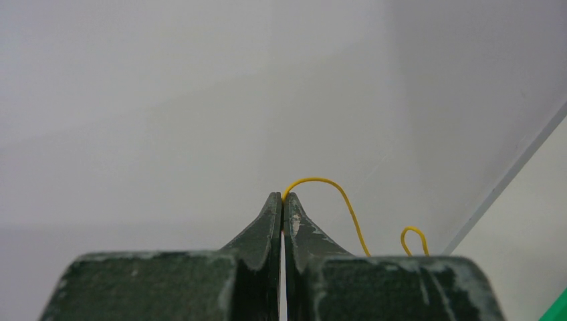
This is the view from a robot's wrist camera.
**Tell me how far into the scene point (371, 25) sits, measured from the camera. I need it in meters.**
It's 0.500 m away.

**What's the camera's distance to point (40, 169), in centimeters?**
Depth: 43.3 cm.

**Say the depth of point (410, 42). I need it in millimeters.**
520 mm.

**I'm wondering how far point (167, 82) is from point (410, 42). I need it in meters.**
Roughly 0.425 m in a straight line.

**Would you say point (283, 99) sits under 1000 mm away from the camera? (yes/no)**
Yes.

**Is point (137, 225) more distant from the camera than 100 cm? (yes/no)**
No.

